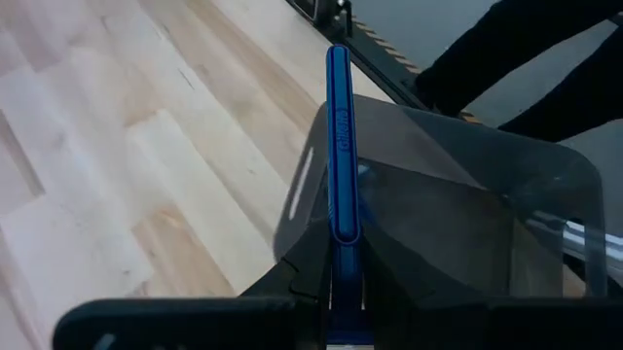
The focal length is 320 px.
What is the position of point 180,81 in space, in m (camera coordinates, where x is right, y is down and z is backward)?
(-0.142, -0.103, -0.333)

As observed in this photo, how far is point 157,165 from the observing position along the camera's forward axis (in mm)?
298

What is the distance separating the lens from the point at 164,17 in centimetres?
36.5

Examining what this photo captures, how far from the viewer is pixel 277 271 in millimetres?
68

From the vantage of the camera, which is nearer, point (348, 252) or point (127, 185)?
point (348, 252)

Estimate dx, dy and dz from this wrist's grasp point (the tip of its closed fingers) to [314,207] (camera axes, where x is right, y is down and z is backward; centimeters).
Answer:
(-0.9, 0.7, -17.2)

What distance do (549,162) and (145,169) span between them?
1.095 ft

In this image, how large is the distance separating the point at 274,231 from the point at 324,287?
212 mm

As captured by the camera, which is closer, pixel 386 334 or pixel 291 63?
pixel 386 334

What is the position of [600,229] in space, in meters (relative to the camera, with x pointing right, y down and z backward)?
(0.184, 0.034, -0.201)

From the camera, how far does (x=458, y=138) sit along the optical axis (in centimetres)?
23.7

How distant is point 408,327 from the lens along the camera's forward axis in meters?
0.060

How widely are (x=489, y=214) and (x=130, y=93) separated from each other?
373 mm

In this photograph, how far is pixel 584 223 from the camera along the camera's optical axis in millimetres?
211

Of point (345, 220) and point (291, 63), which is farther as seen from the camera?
point (291, 63)

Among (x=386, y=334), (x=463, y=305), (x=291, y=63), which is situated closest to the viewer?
(x=463, y=305)

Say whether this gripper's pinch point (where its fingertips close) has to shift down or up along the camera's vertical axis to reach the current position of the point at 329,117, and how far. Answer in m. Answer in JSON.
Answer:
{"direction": "up", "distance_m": 0.042}

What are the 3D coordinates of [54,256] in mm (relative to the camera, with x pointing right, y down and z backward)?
(-223, 67, -267)

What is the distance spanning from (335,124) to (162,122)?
25.7cm

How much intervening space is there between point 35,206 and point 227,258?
184 mm

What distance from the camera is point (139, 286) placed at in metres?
0.259

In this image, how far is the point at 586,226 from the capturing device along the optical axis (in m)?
0.209

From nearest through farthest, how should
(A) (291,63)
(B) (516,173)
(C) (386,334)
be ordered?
(C) (386,334) → (B) (516,173) → (A) (291,63)

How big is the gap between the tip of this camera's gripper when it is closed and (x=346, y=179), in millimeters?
19

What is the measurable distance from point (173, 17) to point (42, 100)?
0.165 metres

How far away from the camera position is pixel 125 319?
0.035 m

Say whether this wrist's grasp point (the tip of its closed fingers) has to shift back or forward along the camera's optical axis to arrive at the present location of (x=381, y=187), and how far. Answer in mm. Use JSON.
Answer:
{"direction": "forward", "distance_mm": 182}
